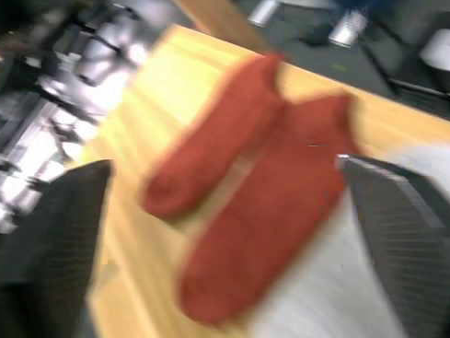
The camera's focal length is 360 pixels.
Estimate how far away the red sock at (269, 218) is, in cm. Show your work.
Actual span ≈ 19.9 cm
Endpoints: (204, 321), (348, 95)
Apparent span = √((348 − 204)² + (321 − 95)²) = 268 px
Depth = focal length × actual span / apparent span = 360 × 19.9 / 268 = 26.7 cm
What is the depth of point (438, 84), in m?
0.87
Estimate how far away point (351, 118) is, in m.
0.26
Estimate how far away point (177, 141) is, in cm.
37.6
